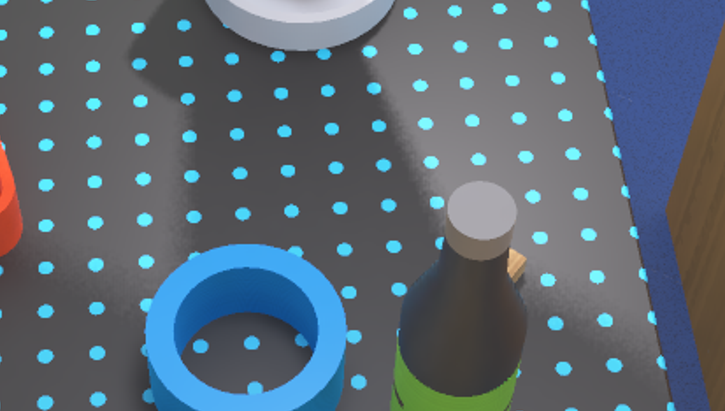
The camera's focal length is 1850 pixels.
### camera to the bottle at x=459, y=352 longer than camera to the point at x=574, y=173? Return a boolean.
False

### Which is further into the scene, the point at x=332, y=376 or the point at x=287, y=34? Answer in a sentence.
Depth comparison of the point at x=332, y=376 and the point at x=287, y=34: the farther is the point at x=287, y=34.

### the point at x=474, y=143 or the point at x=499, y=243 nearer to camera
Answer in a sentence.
Comparing how far the point at x=474, y=143 and the point at x=499, y=243 are from the camera, the nearer is the point at x=499, y=243.

